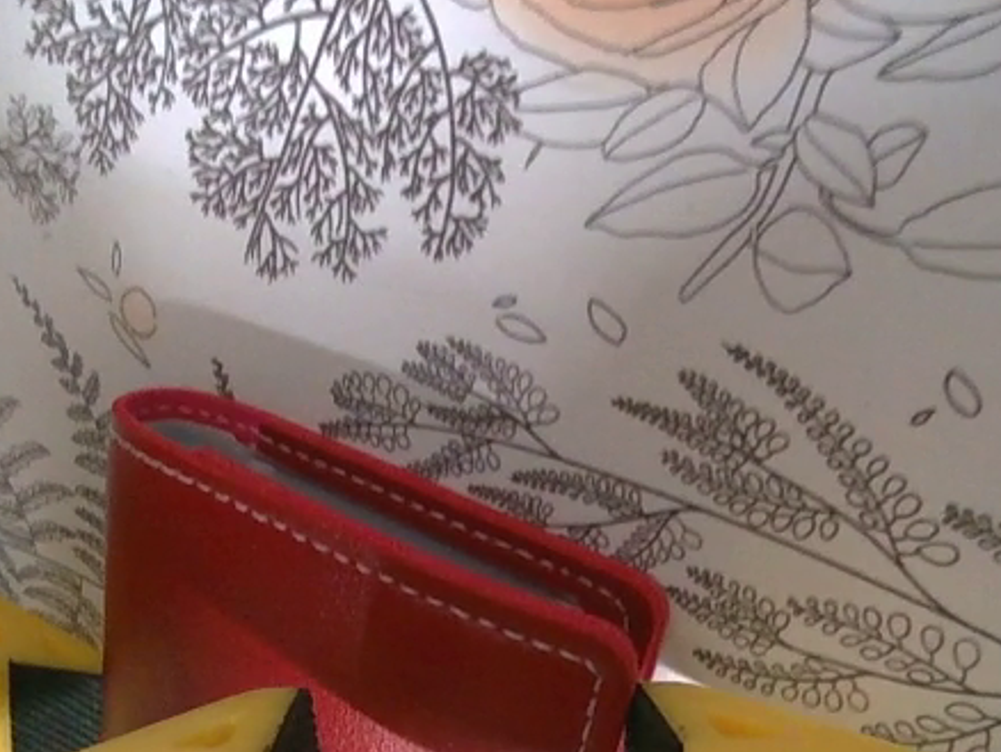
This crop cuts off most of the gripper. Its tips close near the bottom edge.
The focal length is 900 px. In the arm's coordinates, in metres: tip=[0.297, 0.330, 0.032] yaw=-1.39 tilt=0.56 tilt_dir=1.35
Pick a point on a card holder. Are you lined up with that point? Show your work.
Card holder: pixel (471, 654)
Where the gripper would land: (472, 725)
Error right in the picture ≈ -0.001 m
Error up in the picture ≈ 0.008 m
Picture right, in the arm's axes = (cos(yaw), sin(yaw)) = (cos(-1.39), sin(-1.39)) = (0.180, -0.984)
Picture up, in the arm's axes = (-sin(yaw), cos(yaw)) = (0.984, 0.180)
Move = error right * picture right + error up * picture up = -0.001 * (0.180, -0.984) + 0.008 * (0.984, 0.180) = (0.008, 0.002) m
Target = tip + move = (0.297, 0.330) + (0.008, 0.002) = (0.305, 0.332) m
Length of the move = sqrt(0.008^2 + 0.002^2) = 0.008 m
Lined up (within 0.02 m)? 0.008 < 0.02, so yes
